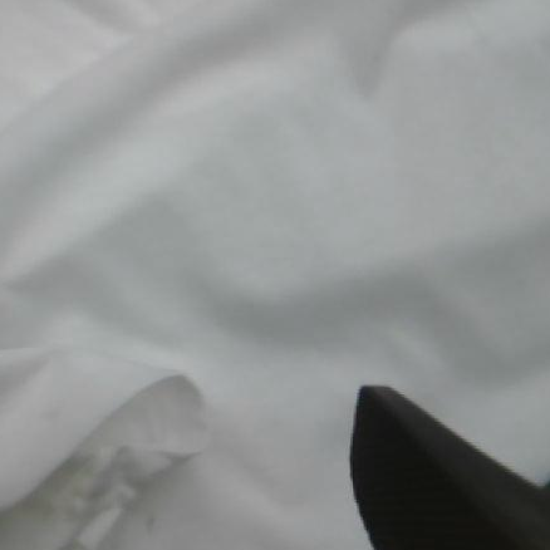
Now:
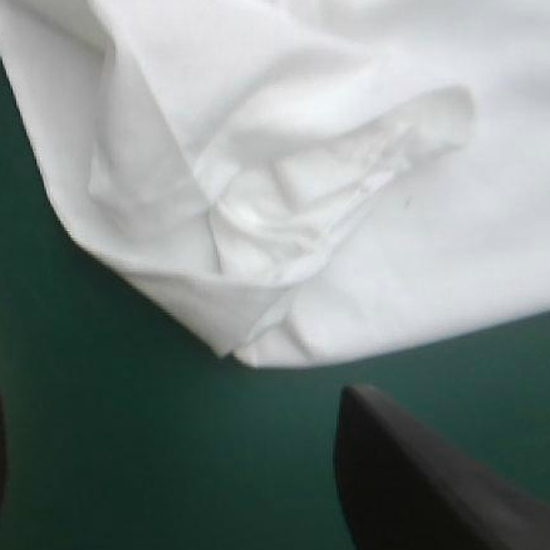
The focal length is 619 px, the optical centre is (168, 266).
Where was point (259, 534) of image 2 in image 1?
out of view
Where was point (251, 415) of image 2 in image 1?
out of view
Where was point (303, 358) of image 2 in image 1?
out of view
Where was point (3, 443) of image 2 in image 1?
on the gripper
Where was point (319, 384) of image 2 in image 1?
out of view
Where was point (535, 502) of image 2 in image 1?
on the gripper
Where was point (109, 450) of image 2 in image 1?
out of view
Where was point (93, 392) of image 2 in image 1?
out of view
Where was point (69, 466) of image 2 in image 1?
out of view
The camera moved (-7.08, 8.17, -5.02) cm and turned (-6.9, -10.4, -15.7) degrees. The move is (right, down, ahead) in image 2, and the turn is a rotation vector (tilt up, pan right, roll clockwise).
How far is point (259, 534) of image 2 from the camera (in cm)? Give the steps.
In image 1: out of view, so can't triangulate
Depth ≈ 27.0 cm
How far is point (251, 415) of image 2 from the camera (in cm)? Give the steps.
In image 1: out of view, so can't triangulate
Depth ≈ 26.8 cm
